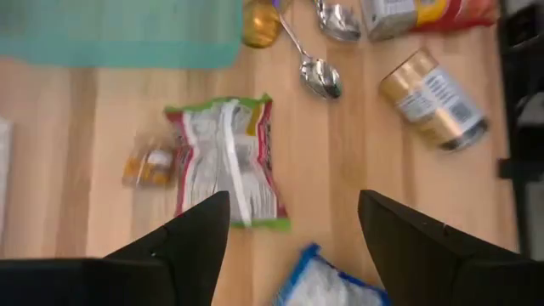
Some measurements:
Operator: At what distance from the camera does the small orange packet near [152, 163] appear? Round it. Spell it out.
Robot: twenty-six centimetres
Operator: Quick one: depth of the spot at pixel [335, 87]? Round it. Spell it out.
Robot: thirty-one centimetres
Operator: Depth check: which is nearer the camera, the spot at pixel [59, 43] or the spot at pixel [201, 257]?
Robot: the spot at pixel [201, 257]
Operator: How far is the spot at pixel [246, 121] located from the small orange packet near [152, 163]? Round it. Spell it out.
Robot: ten centimetres
